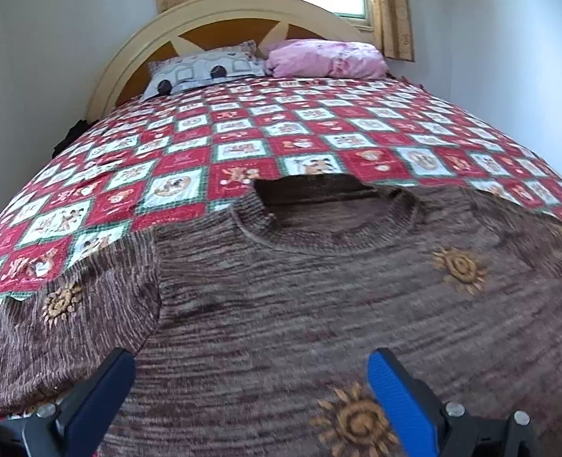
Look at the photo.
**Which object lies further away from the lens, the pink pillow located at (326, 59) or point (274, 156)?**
the pink pillow located at (326, 59)

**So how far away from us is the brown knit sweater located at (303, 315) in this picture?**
approx. 18.7 cm

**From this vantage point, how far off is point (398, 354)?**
approx. 15.7 cm

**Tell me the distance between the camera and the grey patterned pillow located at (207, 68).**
approx. 115.2 cm

